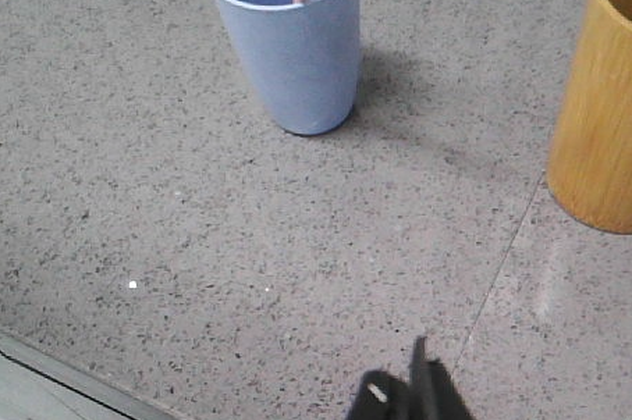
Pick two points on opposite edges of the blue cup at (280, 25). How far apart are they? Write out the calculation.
True span ≈ 6.9 cm
Edge pixels: (225, 26), (357, 24)
Apparent span = sqrt((357 - 225)^2 + (26 - 24)^2) = 132 px
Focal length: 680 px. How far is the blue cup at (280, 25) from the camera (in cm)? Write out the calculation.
Depth = focal length * true span / apparent span = 680 * 6.9 / 132 = 35.5 cm
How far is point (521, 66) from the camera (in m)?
0.46
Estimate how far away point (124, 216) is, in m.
0.40
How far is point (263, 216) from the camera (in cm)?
39.5
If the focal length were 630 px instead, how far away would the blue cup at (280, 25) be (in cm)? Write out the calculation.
Depth = focal length * true span / apparent span = 630 * 6.9 / 132 = 32.9 cm
